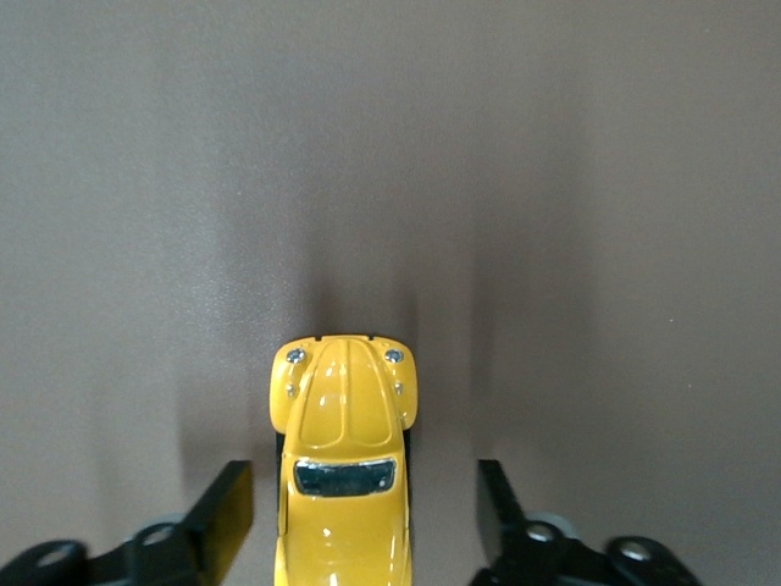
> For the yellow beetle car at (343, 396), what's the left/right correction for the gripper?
left 0.005 meters
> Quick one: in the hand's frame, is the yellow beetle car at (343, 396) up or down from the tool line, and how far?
up 0.035 meters
